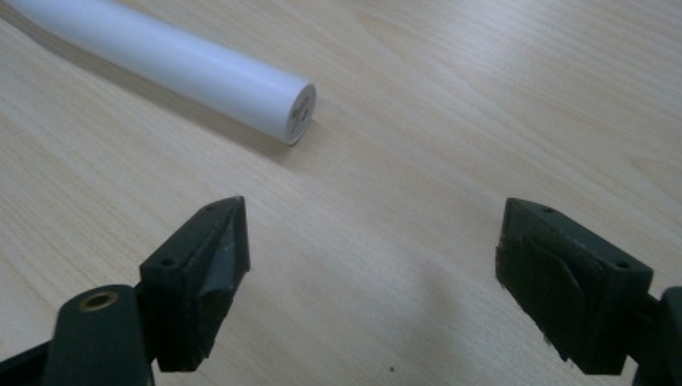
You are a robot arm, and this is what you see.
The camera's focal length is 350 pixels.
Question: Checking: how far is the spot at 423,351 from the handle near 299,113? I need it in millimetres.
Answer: ~100 mm

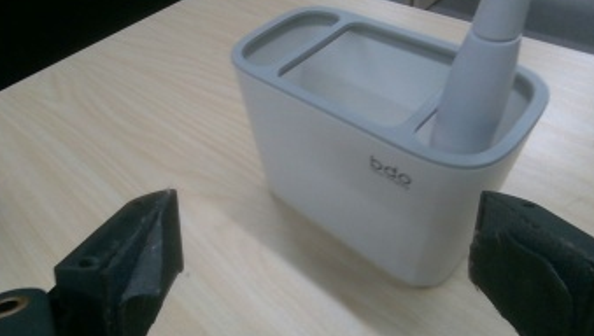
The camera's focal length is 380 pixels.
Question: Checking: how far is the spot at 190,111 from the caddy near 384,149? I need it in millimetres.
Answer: ~252 mm

